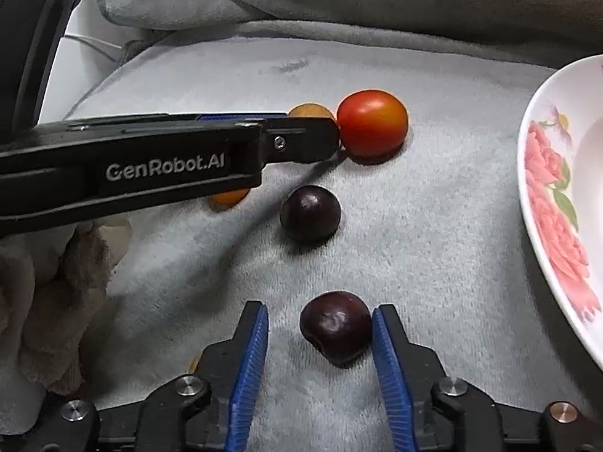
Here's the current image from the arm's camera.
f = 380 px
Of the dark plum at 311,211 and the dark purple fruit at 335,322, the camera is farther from the dark plum.
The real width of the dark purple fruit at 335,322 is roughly two centimetres.
